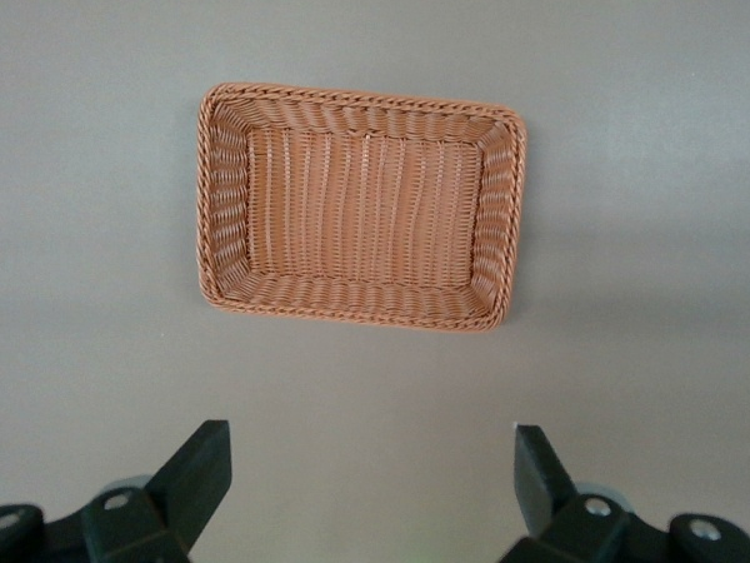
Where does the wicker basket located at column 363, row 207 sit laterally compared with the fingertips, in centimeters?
left 3.9 cm
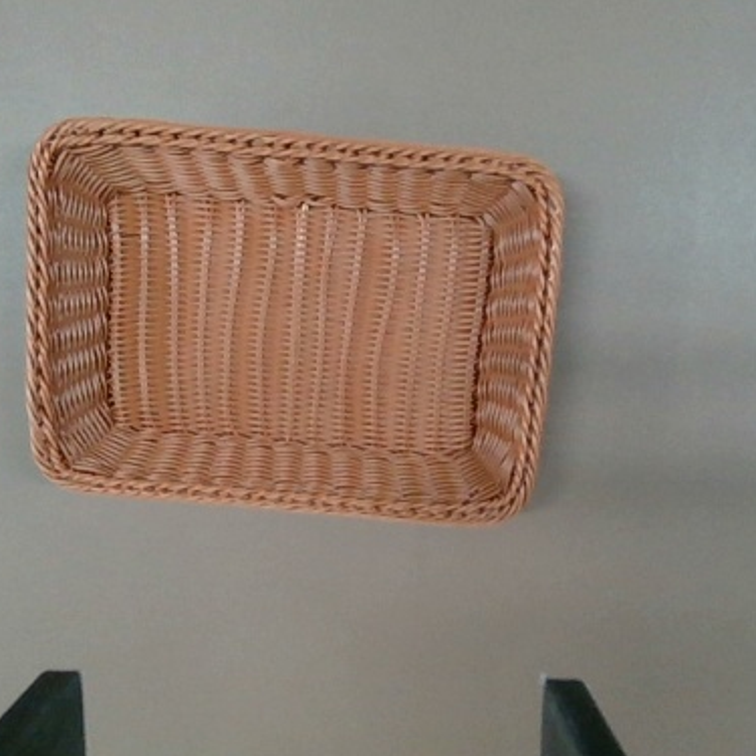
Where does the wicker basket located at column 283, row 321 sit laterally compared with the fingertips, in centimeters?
left 4.8 cm
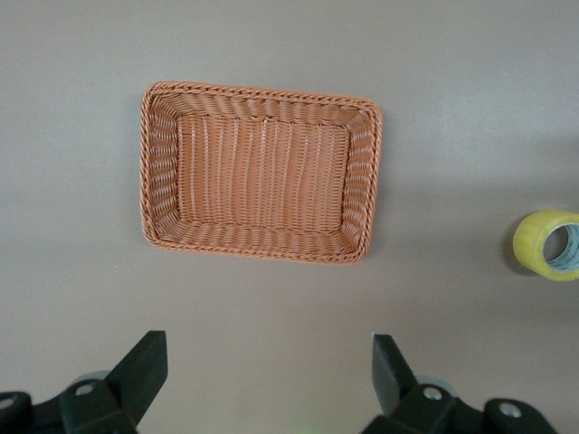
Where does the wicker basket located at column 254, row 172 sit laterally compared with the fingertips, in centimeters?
left 5.1 cm
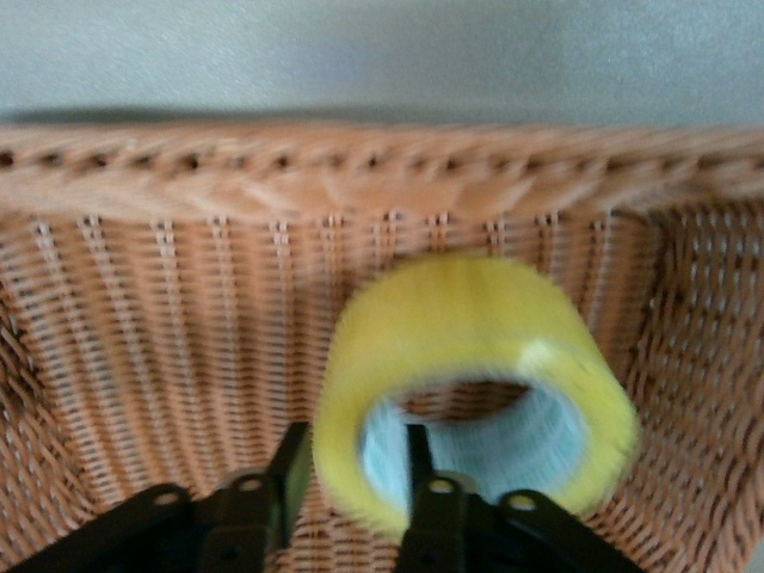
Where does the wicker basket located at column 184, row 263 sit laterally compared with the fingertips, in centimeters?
left 7.1 cm
